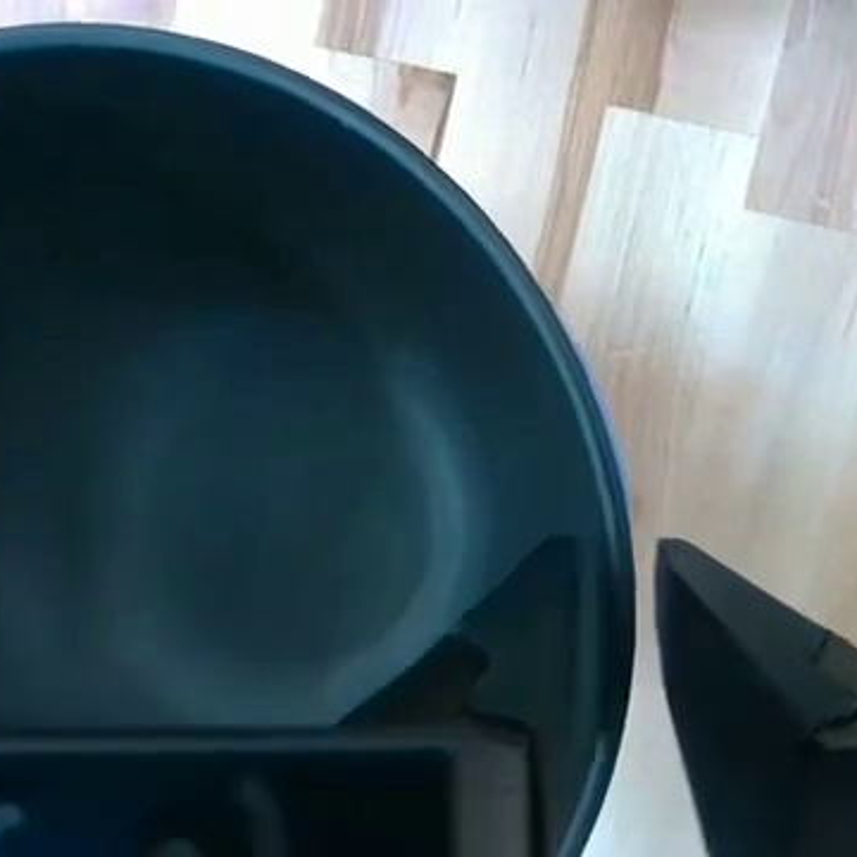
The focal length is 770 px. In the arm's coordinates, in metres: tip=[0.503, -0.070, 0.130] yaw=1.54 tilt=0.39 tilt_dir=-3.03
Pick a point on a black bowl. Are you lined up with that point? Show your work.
Black bowl: pixel (191, 429)
Going straight down, the gripper lands at: (616, 570)
Error right in the image ≈ -0.080 m
Error up in the image ≈ 0.023 m
Image right, in the arm's axes = (cos(yaw), sin(yaw)) = (cos(1.54), sin(1.54)) = (0.031, 1.000)
Image up, in the arm's axes = (-sin(yaw), cos(yaw)) = (-1.000, 0.031)
Move = error right · image right + error up · image up = -0.080 · (0.031, 1.000) + 0.023 · (-1.000, 0.031) = (-0.025, -0.079) m
Goal = tip + move = (0.503, -0.070) + (-0.025, -0.079) = (0.478, -0.149) m
Length of the move = √((-0.025)² + (-0.079)²) = 0.083 m
Lined up (within 0.02 m)? 0.083 ≥ 0.02, so no
